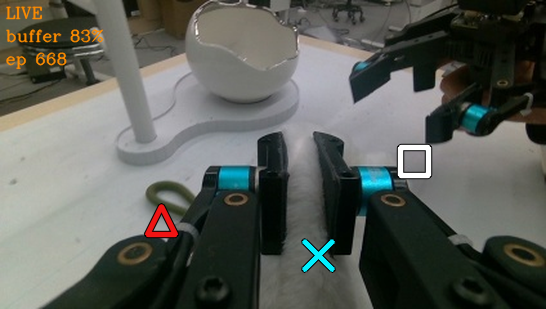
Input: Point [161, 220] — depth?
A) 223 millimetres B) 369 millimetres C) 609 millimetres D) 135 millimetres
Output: A)
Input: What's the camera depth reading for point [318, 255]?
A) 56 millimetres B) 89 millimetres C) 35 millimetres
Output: B)
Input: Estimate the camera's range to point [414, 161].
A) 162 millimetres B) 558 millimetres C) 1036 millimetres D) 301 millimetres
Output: D)
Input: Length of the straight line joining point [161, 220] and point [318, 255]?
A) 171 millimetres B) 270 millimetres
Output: A)
